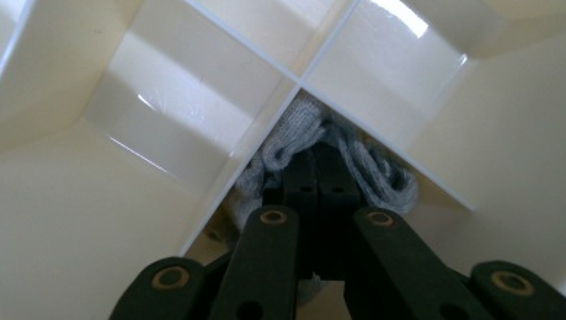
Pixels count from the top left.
extra camera distance the spot at (115, 226) compared to the spot at (502, 243) = 2.1 centimeters.
the cream divider box @ (61, 201) depth from viewpoint = 8.8 centimeters.
measured depth of the spot at (560, 168) = 7.0 centimeters.
spatial distance the cream divider box @ (61, 201) to the spot at (371, 54) = 11.2 centimeters.
the spot at (115, 226) to the spot at (137, 169) dist = 3.3 centimeters.
dist the spot at (131, 82) to the spot at (176, 153) = 3.1 centimeters.
